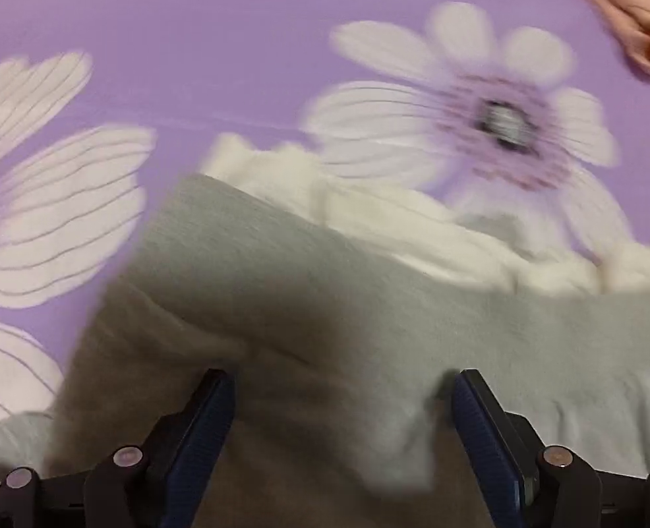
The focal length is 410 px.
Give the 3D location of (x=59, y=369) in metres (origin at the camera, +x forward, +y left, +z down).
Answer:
(0.109, 0.087, 0.033)

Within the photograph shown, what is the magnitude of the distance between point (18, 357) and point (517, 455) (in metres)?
0.149

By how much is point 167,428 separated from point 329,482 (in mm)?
47

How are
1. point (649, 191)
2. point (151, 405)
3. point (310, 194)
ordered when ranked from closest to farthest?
point (151, 405)
point (310, 194)
point (649, 191)

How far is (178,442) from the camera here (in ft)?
0.258

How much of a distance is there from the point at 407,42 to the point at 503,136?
0.087 metres

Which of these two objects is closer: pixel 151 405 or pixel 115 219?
pixel 151 405

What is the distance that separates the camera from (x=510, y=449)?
0.249 feet

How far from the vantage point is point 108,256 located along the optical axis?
13.0cm

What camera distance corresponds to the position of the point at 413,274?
123 mm

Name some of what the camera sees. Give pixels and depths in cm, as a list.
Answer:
- purple flowered bedspread (192,18): 19.3 cm
- small grey garment (349,348): 11.1 cm

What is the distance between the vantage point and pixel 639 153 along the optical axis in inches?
10.12

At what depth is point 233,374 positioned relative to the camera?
0.354 ft

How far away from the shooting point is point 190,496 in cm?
7.5

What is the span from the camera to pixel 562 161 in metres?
0.222

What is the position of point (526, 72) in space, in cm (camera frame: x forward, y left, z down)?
(24.9, -14.6, -14.3)

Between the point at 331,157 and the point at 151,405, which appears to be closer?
the point at 151,405

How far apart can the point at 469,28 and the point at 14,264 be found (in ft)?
1.029
